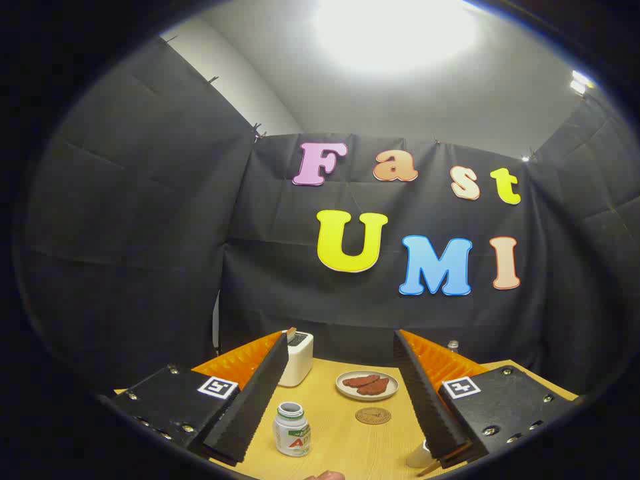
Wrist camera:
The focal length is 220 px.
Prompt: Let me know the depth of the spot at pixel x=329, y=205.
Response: 99 cm

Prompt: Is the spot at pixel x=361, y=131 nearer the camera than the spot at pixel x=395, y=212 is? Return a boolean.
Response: False

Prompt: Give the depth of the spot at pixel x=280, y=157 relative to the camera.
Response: 111 cm

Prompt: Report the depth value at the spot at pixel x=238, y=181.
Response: 106 cm

